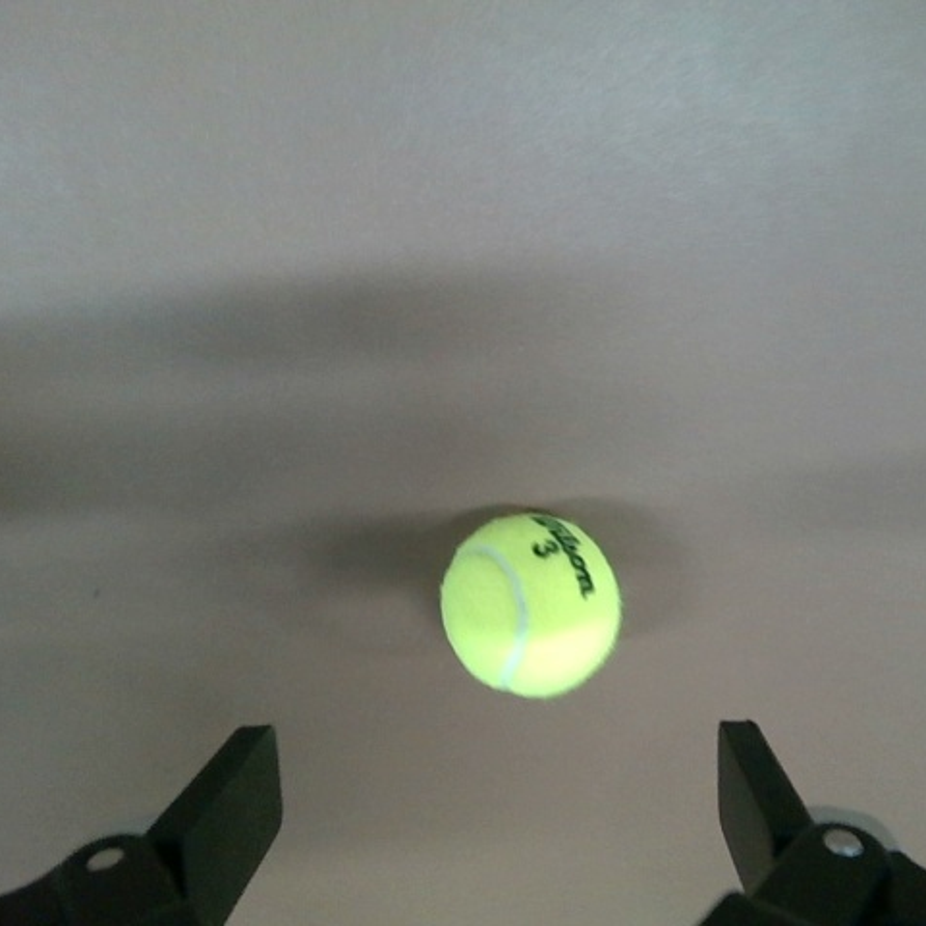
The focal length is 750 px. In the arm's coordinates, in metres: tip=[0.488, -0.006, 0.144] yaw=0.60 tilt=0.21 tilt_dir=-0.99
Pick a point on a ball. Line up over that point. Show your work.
Ball: pixel (533, 602)
Where the gripper would land: (515, 543)
Error right in the image ≈ 0.006 m
Error up in the image ≈ -0.016 m
Image right, in the arm's axes = (cos(yaw), sin(yaw)) = (cos(0.60), sin(0.60)) = (0.825, 0.565)
Image up, in the arm's axes = (-sin(yaw), cos(yaw)) = (-0.565, 0.825)
Move = error right × image right + error up × image up = 0.006 × (0.825, 0.565) + (-0.016) × (-0.565, 0.825) = (0.014, -0.010) m
Target = tip + move = (0.488, -0.006) + (0.014, -0.010) = (0.502, -0.016) m
Length of the move = √(0.014² + (-0.010)²) = 0.017 m
Lined up already (within 0.02 m)? 0.017 < 0.02, so yes
